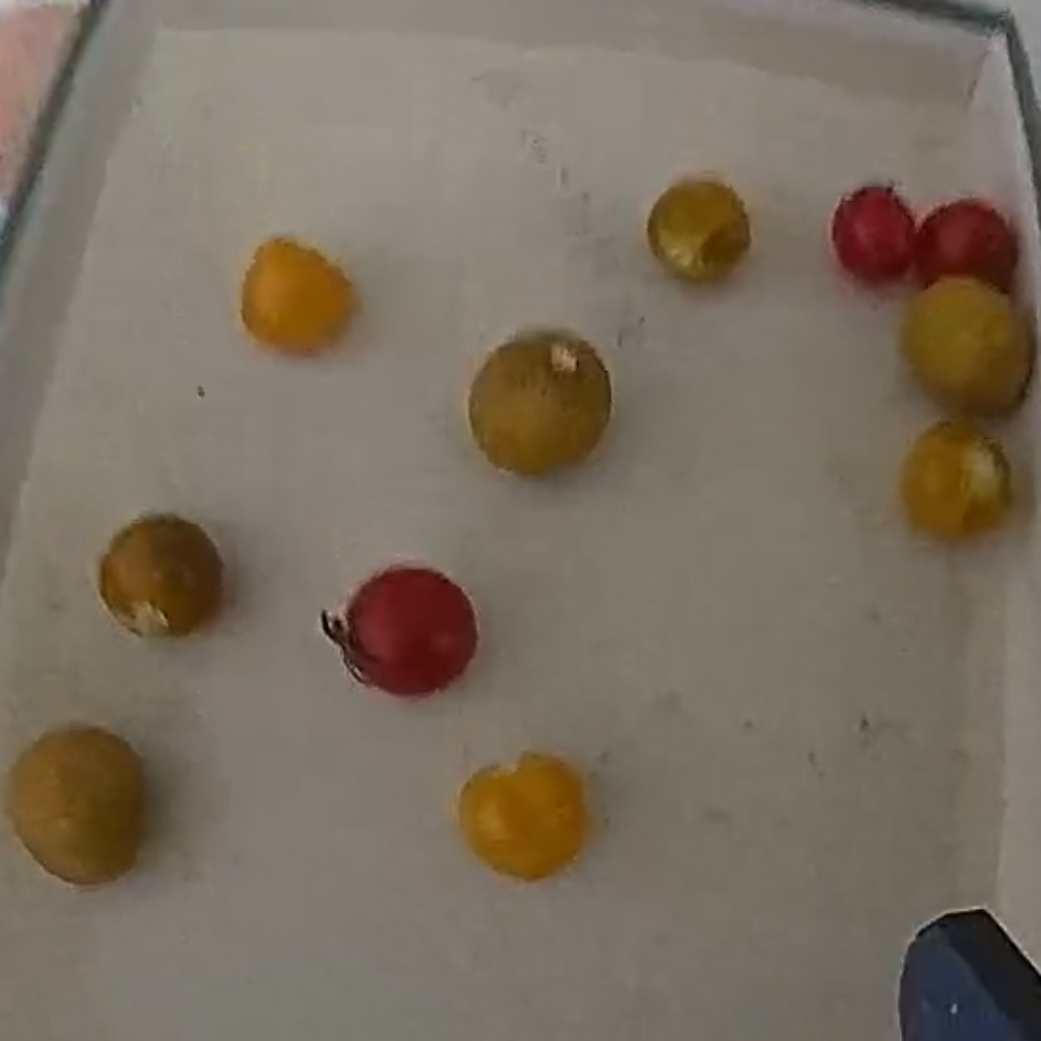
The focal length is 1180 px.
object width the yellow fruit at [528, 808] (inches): 0.8
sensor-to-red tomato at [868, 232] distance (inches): 8.9
